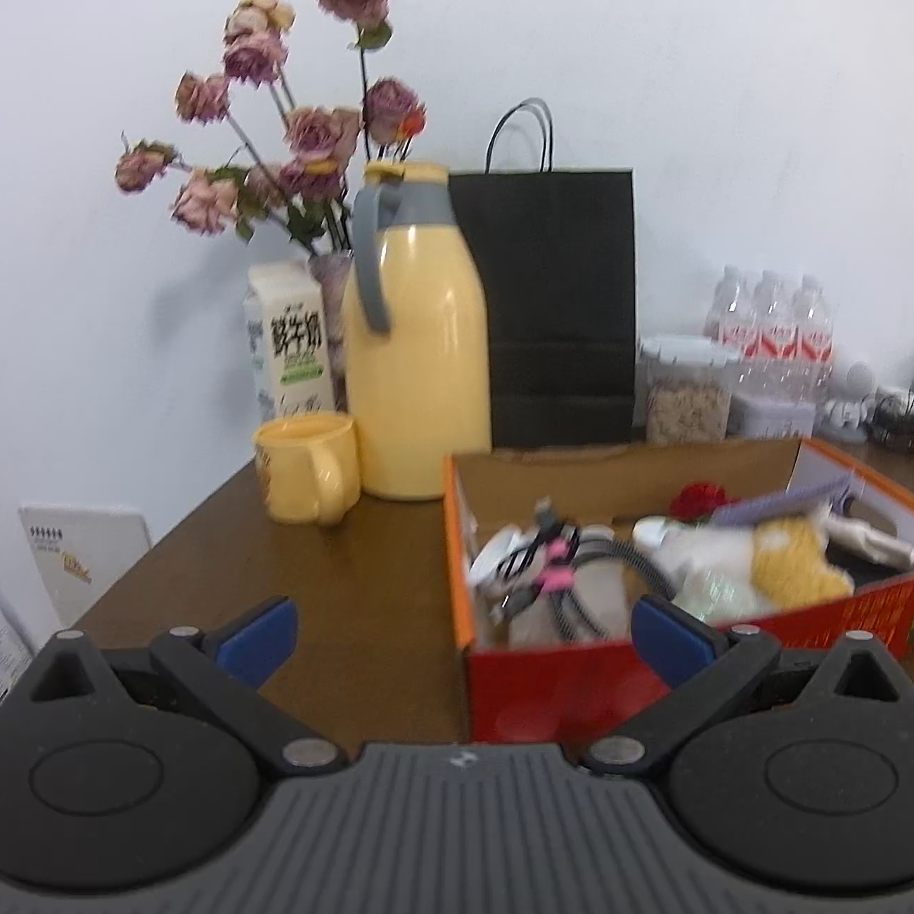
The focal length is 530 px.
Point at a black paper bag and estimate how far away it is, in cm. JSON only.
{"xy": [550, 301], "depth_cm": 56.4}
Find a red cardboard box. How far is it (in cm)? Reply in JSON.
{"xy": [554, 695], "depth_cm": 19.8}
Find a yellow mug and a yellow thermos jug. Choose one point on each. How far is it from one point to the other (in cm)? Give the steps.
Yellow mug: pixel (306, 467), depth ≈ 43.0 cm
Yellow thermos jug: pixel (415, 366), depth ≈ 45.2 cm
Gap across the image ≈ 12.6 cm
Depth gap = 45.2 - 43.0 = 2.2 cm
Distance = √(gap across the image² + depth gap²) = √(12.6² + 2.2²) = 12.8 cm
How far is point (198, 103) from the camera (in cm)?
41.5
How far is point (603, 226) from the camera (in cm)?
51.9
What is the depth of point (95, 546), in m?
0.881
